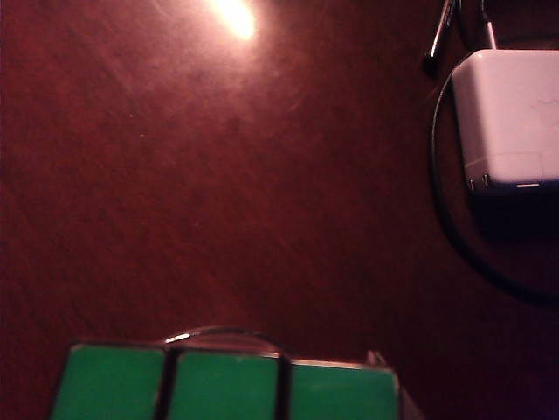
Is the point at (486,118) in excess of 15 cm from the lens? (yes/no) Answer: Yes.
Camera distance of the point at (231,319)? Answer: About 20.0 cm.
Camera distance of the point at (169,359)? Answer: About 6.7 cm.
Calculate the distance from the point at (486,118) to the point at (392,97). Answer: About 5.4 cm.
